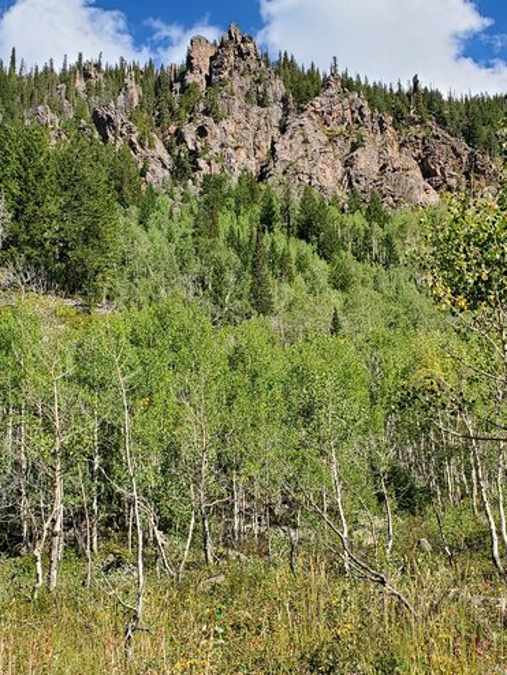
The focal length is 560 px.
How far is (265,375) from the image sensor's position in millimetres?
47372

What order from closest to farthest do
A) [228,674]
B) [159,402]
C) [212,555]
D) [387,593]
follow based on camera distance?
[228,674]
[387,593]
[212,555]
[159,402]

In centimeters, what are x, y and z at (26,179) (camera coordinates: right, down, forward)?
(-2979, -2065, 7369)

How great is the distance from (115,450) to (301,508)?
47.5ft

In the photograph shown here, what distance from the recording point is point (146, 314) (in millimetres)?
51580

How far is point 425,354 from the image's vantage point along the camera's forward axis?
47456mm

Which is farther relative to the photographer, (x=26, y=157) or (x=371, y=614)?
(x=26, y=157)

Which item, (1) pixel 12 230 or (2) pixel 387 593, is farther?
(1) pixel 12 230

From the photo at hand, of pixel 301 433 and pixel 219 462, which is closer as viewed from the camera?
pixel 301 433

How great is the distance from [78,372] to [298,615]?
34777 mm

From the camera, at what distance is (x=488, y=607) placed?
8.81m

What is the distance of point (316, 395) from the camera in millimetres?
32606

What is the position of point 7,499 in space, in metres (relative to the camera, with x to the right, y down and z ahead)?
(-19.33, 12.74, 43.27)

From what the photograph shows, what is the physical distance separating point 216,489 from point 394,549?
11.8 meters

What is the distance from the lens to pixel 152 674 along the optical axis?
252 inches

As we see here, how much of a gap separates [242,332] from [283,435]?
18.2m

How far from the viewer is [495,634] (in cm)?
718

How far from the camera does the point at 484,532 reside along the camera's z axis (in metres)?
39.9

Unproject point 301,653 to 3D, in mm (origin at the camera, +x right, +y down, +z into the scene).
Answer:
(674, 4466, 7746)

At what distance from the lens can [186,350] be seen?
47.1 meters

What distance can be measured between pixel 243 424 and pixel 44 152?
57.3m

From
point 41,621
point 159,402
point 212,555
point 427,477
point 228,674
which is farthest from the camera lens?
point 427,477

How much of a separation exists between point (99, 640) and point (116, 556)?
31517 millimetres
